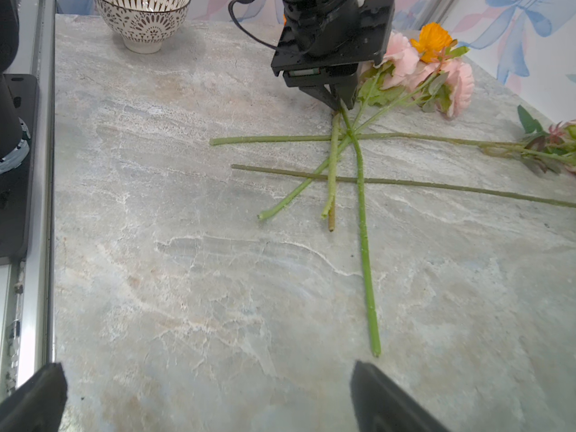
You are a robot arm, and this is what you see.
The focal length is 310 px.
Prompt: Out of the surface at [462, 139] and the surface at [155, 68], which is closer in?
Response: The surface at [155, 68]

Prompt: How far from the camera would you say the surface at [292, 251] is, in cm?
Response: 25.9 cm

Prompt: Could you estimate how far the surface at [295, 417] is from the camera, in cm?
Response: 19.2 cm

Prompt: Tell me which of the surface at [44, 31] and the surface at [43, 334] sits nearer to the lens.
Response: The surface at [43, 334]

